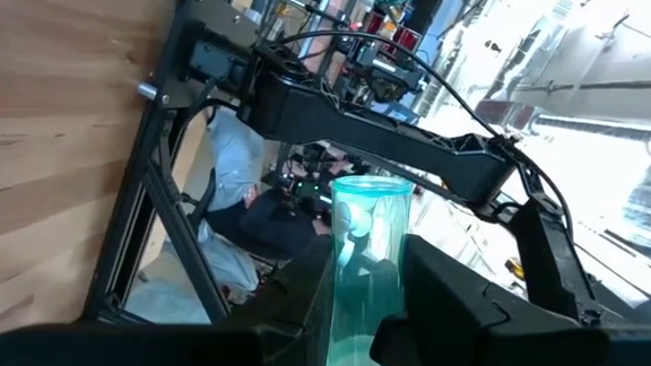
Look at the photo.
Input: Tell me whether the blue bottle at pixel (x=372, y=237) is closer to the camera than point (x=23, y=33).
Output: Yes.
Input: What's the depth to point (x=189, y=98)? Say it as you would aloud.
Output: Forty-one centimetres.
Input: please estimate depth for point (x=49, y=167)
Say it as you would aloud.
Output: Thirty centimetres.
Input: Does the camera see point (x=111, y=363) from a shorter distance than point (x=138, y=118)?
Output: Yes.
